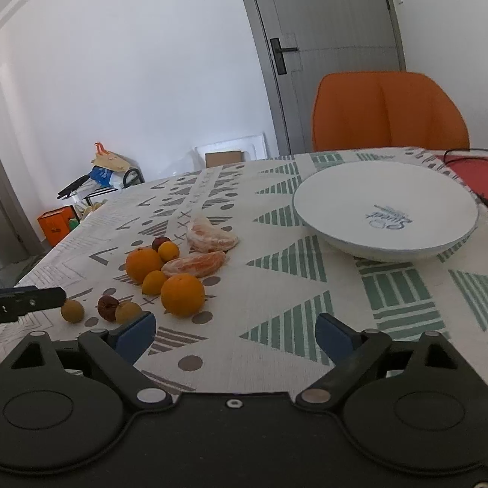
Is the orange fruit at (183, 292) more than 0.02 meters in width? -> Yes
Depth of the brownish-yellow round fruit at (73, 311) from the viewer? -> 25.9 centimeters
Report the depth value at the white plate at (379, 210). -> 29.6 centimeters
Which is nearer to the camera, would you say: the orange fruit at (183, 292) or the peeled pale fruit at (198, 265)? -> The orange fruit
